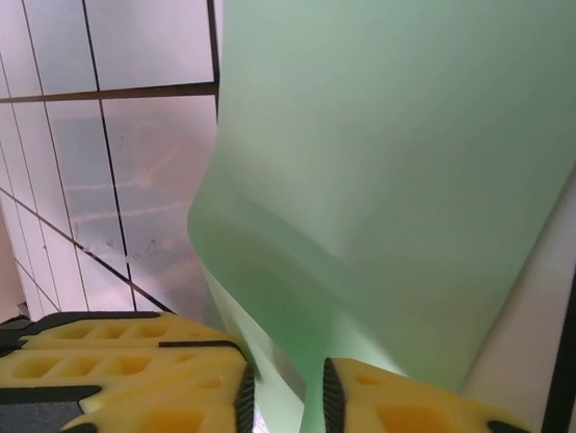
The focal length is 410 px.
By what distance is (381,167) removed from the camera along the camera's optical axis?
9.0 cm

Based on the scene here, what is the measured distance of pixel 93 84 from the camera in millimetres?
199

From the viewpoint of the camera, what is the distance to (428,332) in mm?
91

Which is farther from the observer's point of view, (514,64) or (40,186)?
(40,186)

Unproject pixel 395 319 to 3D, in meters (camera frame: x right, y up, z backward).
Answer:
(0.025, -0.024, -0.097)

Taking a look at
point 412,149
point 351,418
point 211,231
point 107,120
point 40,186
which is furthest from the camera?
point 40,186

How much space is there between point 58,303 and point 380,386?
0.402 m

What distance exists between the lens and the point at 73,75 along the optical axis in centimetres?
21.6

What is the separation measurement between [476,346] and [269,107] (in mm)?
76

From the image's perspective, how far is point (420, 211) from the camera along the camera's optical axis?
0.086 m

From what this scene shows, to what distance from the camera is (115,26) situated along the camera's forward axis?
16.7 cm

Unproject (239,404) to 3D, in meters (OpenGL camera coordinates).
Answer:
(-0.008, -0.032, -0.069)

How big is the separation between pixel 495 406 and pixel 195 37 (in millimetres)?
127

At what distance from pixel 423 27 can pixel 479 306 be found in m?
0.054

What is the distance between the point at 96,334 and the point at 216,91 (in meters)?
0.082

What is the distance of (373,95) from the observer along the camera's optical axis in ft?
0.287

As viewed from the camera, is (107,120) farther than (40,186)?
No

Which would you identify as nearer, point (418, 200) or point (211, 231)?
point (418, 200)

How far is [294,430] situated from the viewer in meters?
0.120

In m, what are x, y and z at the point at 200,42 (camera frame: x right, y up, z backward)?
(-0.027, 0.054, -0.128)

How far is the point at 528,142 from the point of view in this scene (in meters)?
0.068

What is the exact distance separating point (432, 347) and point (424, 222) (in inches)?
1.13

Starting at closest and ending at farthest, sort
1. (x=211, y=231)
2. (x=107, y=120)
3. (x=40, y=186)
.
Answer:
(x=211, y=231), (x=107, y=120), (x=40, y=186)
